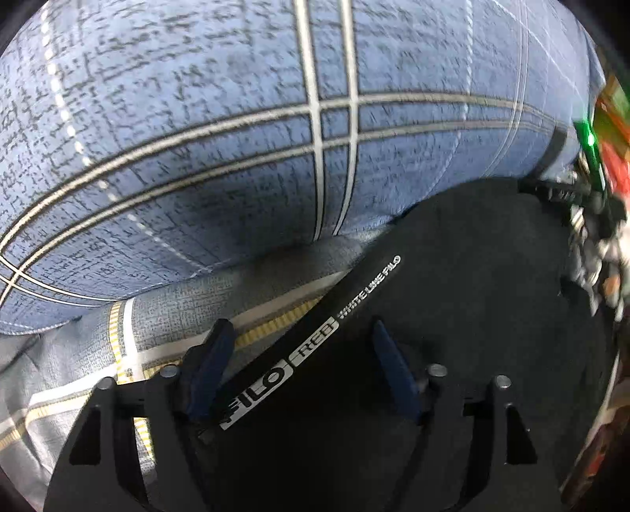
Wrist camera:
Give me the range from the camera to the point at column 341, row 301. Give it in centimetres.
11.2cm
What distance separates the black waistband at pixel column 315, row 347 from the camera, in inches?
4.0in
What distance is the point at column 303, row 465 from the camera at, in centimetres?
7.7cm
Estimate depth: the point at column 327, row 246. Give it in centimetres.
13.1cm
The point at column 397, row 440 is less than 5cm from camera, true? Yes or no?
No
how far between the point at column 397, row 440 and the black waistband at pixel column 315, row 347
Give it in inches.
2.5in
